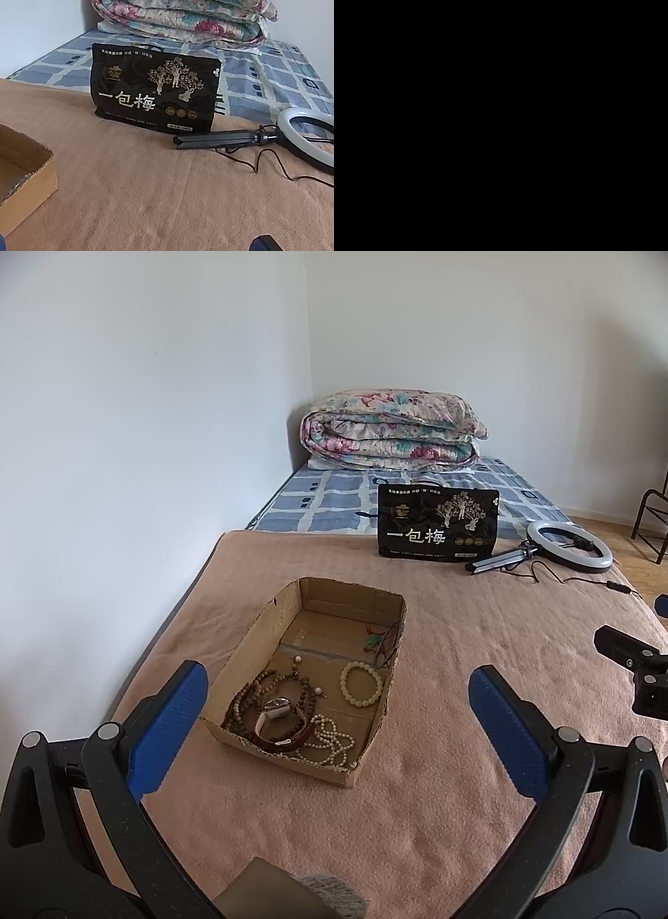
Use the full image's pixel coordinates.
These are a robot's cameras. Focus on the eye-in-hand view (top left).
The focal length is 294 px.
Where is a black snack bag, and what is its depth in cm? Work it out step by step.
Location: (155, 88)
Opposite edges: (89, 80), (216, 99)
Size in pixels = sqrt((216 - 89)^2 + (99 - 80)^2) = 128 px
True size: about 23.9 cm
Depth = focal length * true size / size in pixels = 294 * 23.9 / 128 = 54.9 cm
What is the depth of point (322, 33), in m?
1.28
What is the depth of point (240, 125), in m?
0.58
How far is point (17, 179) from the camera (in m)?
0.42
